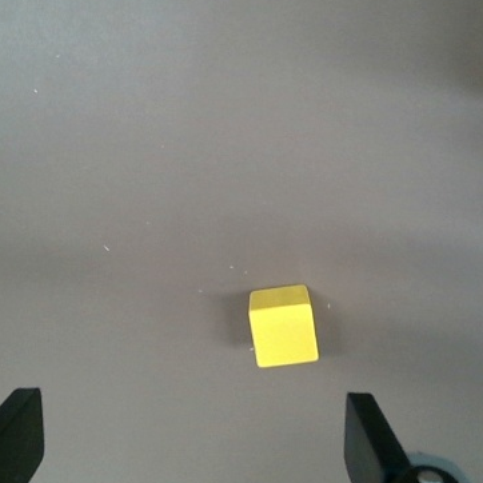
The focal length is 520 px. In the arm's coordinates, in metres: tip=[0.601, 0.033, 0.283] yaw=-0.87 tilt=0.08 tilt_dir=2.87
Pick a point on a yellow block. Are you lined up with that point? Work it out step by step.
Yellow block: at (280, 311)
Where the gripper would land: (238, 234)
Offset right in the picture ≈ 0.035 m
Offset up in the picture ≈ -0.052 m
Picture right, in the arm's axes = (cos(yaw), sin(yaw)) = (cos(-0.87), sin(-0.87)) = (0.645, -0.764)
Picture up, in the arm's axes = (-sin(yaw), cos(yaw)) = (0.764, 0.645)
Move = offset right * picture right + offset up * picture up = 0.035 * (0.645, -0.764) + (-0.052) * (0.764, 0.645) = (-0.017, -0.060) m
Goal = tip + move = (0.601, 0.033) + (-0.017, -0.060) = (0.584, -0.027) m
Length of the move = sqrt((-0.017)^2 + (-0.060)^2) = 0.062 m
Lined up (within 0.02 m)? 0.062 >= 0.02, so no
